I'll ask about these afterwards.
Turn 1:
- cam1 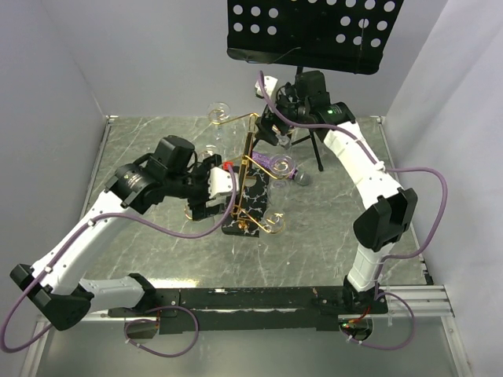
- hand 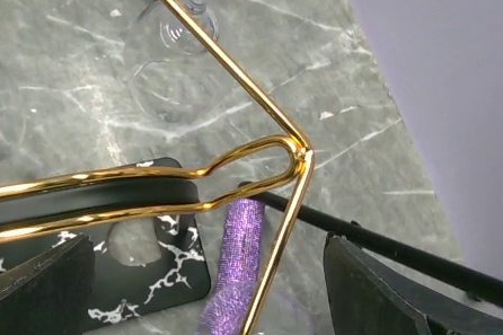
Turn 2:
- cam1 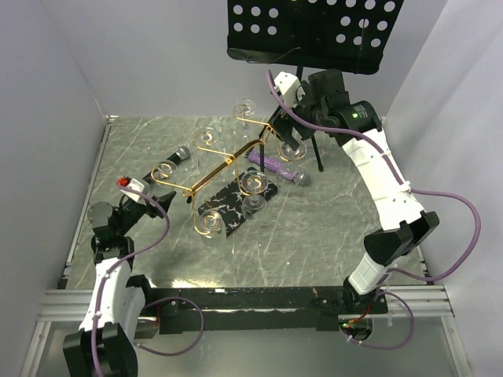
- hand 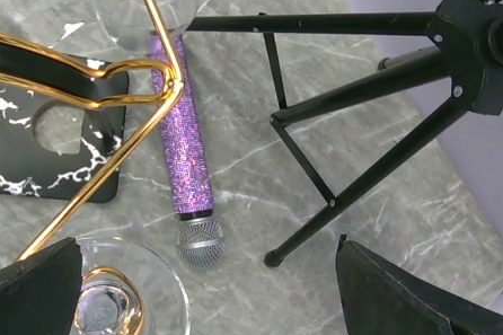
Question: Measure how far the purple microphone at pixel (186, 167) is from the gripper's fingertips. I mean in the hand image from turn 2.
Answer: 300mm.

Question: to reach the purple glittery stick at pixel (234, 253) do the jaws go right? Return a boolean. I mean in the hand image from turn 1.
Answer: True

